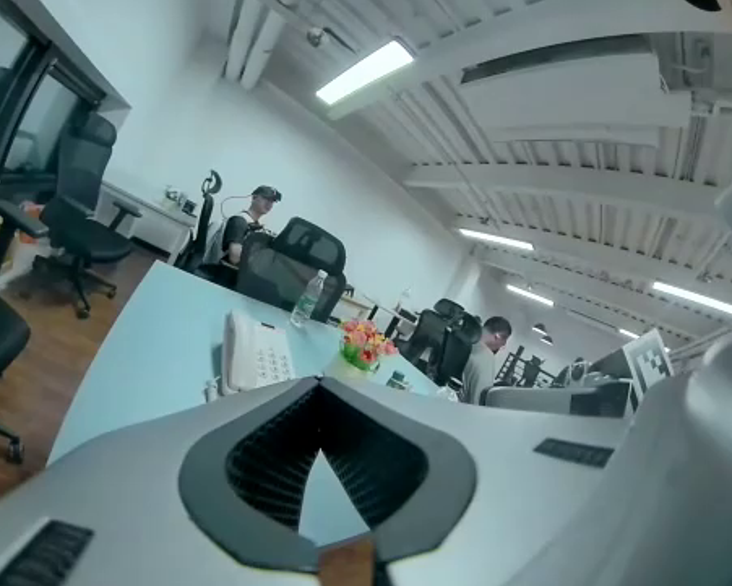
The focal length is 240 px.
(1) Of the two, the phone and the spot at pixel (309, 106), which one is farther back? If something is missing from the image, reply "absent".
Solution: the spot at pixel (309, 106)
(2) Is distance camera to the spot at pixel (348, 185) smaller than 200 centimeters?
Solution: no
